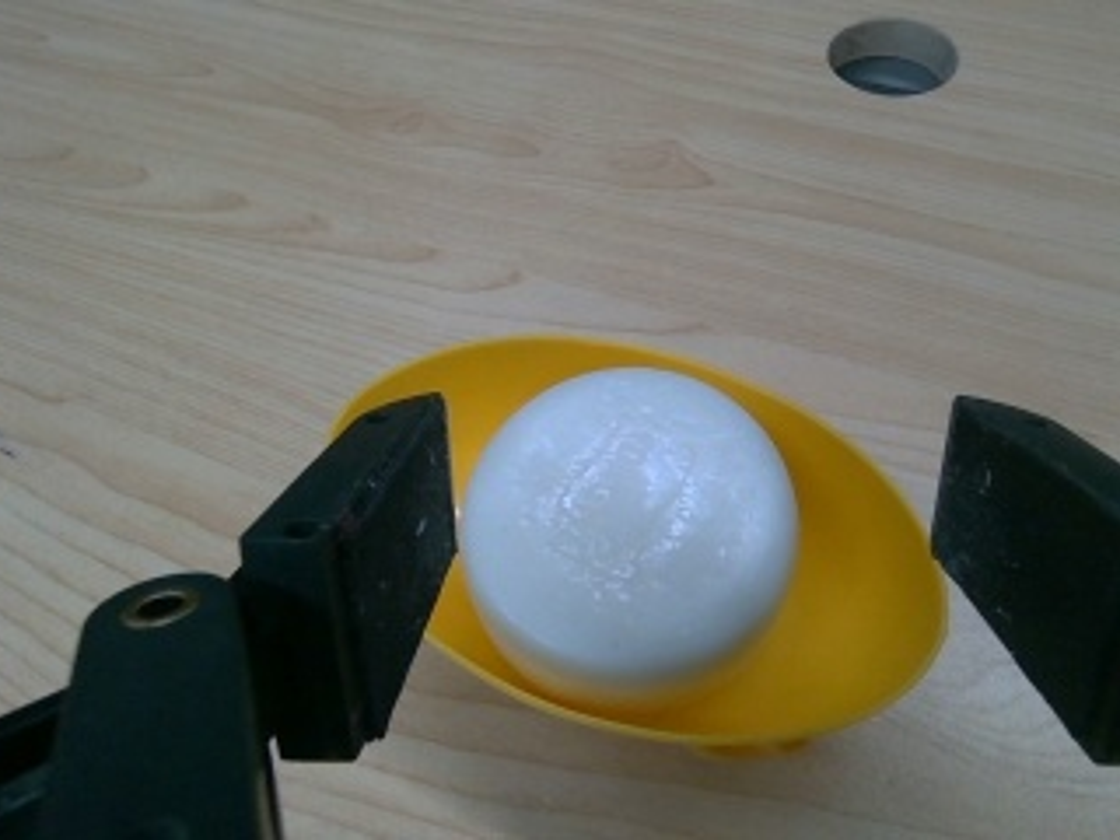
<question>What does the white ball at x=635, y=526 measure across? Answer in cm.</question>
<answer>That'd be about 6.2 centimeters.</answer>
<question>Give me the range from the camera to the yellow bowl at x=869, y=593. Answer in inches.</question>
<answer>5.7 inches, roughly.</answer>
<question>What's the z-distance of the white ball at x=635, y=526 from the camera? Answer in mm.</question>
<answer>I'd say 138 millimeters.</answer>
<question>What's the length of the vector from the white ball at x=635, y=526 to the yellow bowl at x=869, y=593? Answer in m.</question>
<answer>About 0.048 meters apart.</answer>
